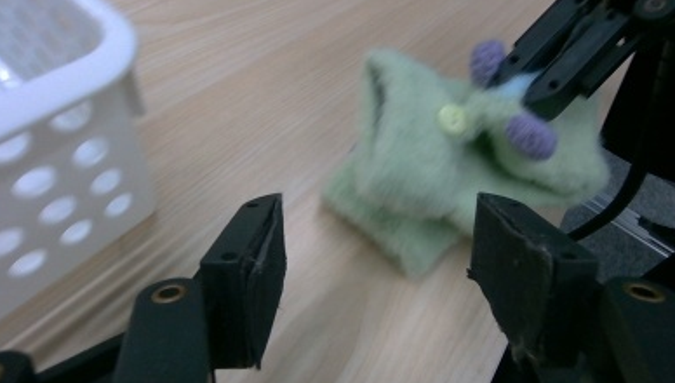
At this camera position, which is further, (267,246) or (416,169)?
(416,169)

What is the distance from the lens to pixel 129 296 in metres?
0.138

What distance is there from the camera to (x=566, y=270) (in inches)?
2.50

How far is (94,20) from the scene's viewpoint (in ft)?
0.313

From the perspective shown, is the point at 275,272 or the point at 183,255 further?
the point at 183,255

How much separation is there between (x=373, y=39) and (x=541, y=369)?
9.10 inches

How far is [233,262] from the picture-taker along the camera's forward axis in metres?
0.068

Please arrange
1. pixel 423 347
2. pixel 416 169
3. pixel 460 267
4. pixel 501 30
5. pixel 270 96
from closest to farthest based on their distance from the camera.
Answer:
pixel 416 169, pixel 423 347, pixel 460 267, pixel 270 96, pixel 501 30

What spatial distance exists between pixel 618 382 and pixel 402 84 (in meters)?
0.100

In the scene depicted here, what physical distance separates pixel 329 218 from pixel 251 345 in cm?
10.3

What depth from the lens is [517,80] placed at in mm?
130

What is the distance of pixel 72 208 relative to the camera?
11.6 cm

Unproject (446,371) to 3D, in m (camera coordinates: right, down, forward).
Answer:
(0.042, 0.070, 0.144)

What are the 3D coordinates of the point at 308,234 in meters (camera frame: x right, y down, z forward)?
(-0.012, 0.019, 0.166)

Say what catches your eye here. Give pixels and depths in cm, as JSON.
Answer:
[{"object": "green knitted pouch", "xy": [434, 174], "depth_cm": 12.7}]

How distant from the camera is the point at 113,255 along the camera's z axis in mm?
145

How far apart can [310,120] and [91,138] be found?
11.5 cm

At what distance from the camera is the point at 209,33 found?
227 mm
